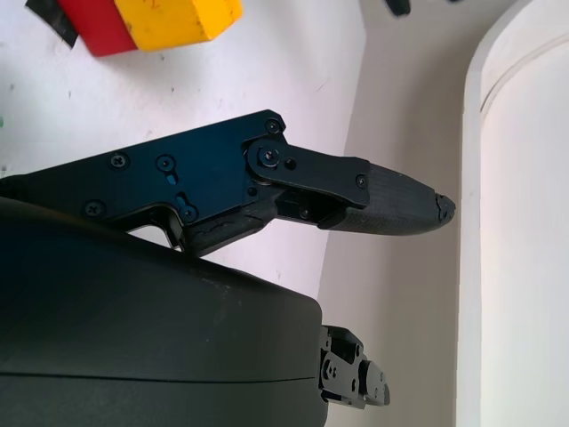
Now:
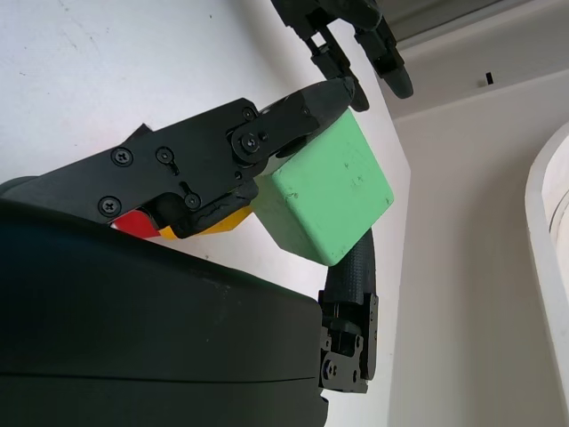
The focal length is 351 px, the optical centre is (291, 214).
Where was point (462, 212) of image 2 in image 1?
[408, 87]
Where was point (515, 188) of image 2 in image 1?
[460, 66]
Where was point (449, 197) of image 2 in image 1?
[398, 72]
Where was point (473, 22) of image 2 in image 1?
out of view
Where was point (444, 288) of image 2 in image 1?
[382, 158]
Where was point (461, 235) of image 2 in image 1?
[404, 110]
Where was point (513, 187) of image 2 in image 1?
[458, 65]
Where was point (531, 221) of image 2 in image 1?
[467, 99]
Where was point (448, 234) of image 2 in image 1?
[392, 108]
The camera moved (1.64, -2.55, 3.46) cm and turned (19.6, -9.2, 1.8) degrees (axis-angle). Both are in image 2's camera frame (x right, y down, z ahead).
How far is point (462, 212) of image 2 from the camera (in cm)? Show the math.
Same point in image 1: (408, 87)
Lens distortion: small
Without the rotation = (408, 87) rotated by (-19.6, 9.2, -1.8) degrees = (463, 204)
Parallax in y = 204 - 212 = -8 px, too small to triangulate
Estimated depth ≈ 102.2 cm
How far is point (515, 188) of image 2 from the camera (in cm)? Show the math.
Same point in image 1: (460, 66)
Lens distortion: small
Without the rotation = (460, 66) rotated by (-19.6, 9.2, -1.8) degrees = (514, 181)
Parallax in y = 181 - 188 = -7 px, too small to triangulate
Estimated depth ≈ 101.7 cm
